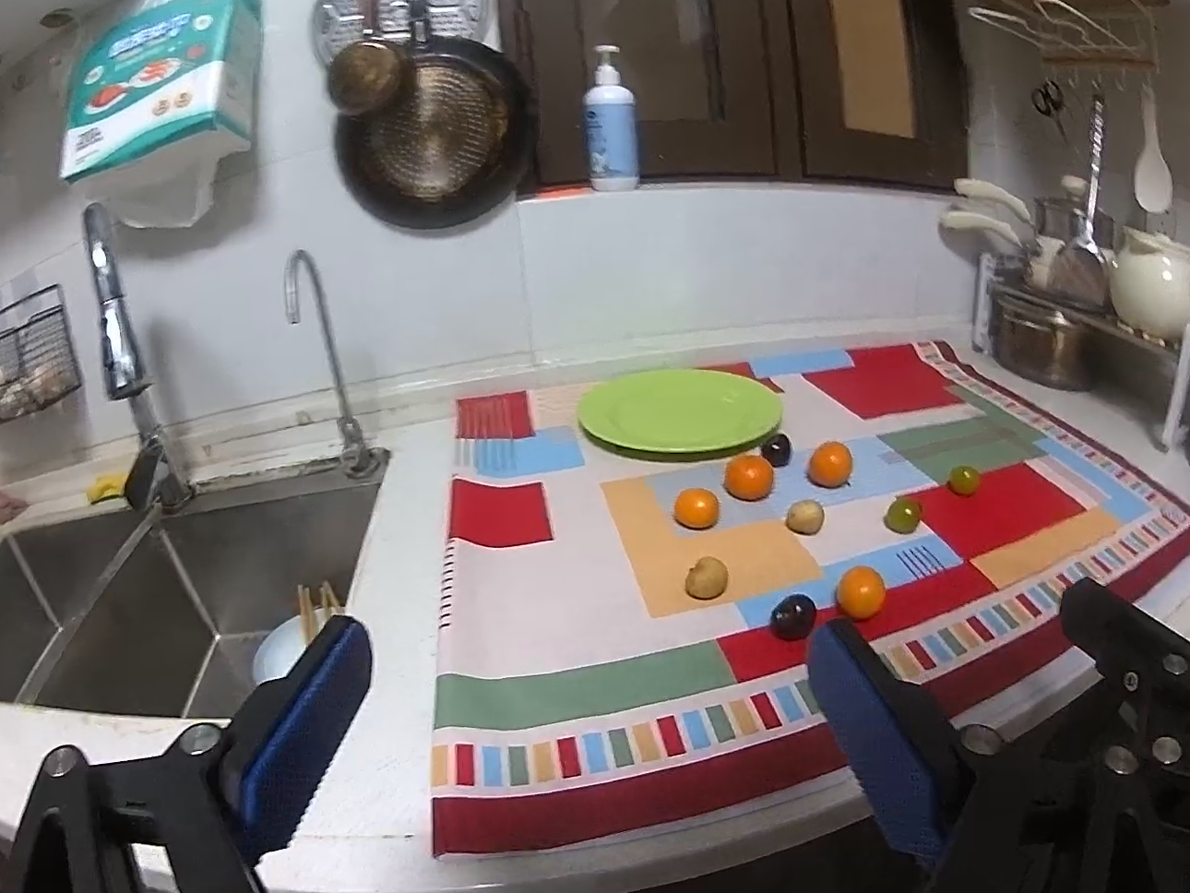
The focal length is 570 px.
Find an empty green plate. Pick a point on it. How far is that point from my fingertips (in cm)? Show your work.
Where the fingertips would meet: pixel (588, 612), depth: about 13.1 cm
Empty green plate: pixel (680, 411), depth: about 62.0 cm
Ahead = object depth - fingertip depth = 62.0 - 13.1 = 48.9 cm
Right of the fingertips: about 10.1 cm
Down from the fingertips: about -9.3 cm
Total distance = sqrt(ahead^2 + right^2 + down^2) = sqrt(48.9^2 + 10.1^2 + (-9.3)^2) = 50.8 cm
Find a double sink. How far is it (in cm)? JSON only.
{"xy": [136, 605], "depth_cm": 48.4}
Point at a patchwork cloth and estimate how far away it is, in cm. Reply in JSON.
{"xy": [505, 688], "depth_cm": 30.5}
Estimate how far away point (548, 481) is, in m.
0.520
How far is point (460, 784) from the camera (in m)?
0.242
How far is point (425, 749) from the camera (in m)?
0.265
